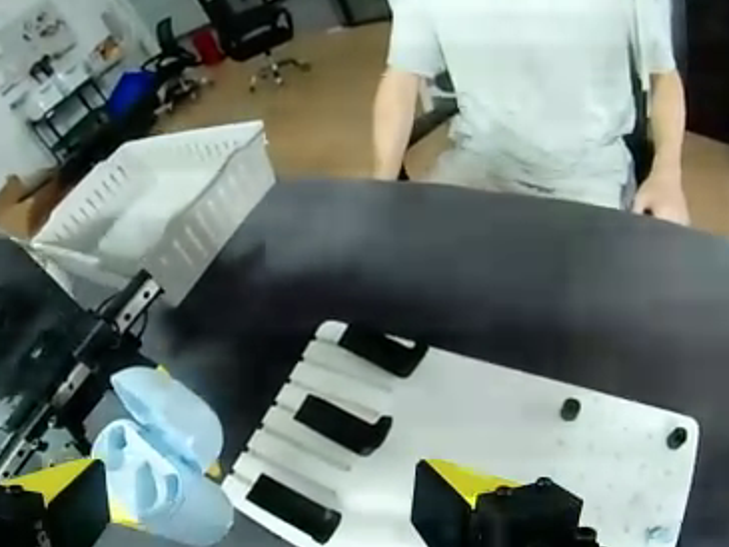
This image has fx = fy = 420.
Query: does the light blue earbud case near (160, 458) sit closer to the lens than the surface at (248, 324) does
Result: yes
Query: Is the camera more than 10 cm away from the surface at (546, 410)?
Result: yes
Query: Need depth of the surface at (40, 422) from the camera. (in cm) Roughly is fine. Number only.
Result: 14
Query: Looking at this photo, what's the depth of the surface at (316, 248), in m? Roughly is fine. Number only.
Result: 0.41
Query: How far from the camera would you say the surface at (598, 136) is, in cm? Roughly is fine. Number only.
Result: 66
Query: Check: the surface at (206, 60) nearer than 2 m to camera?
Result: no
